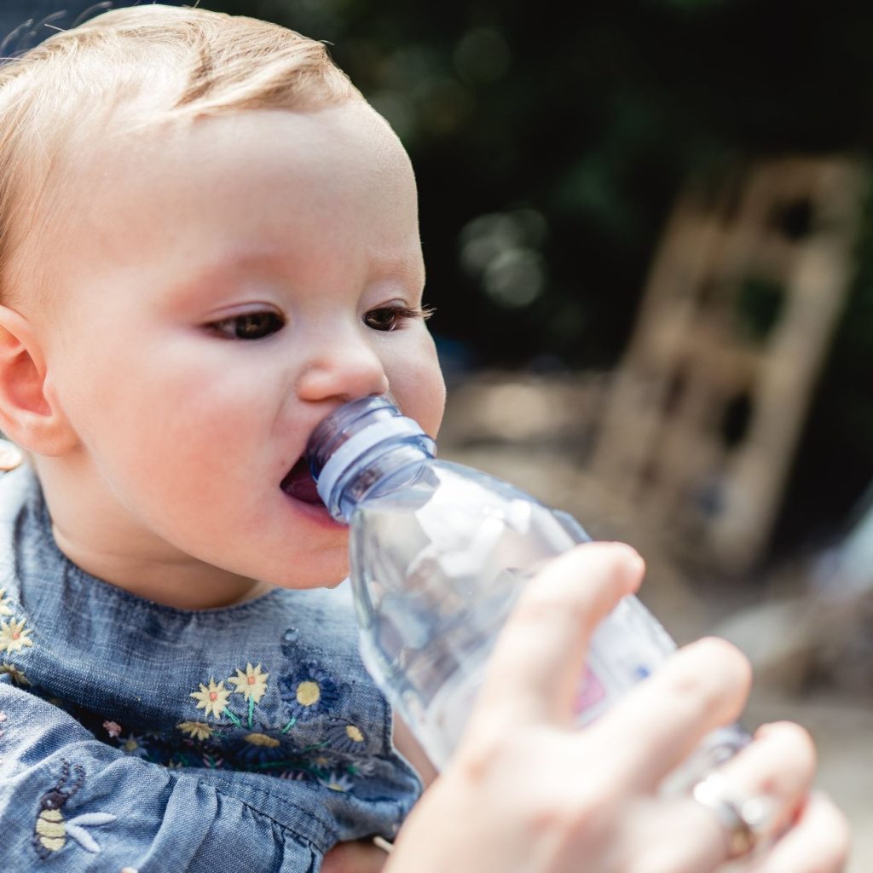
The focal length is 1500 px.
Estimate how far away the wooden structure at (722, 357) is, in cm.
126.6
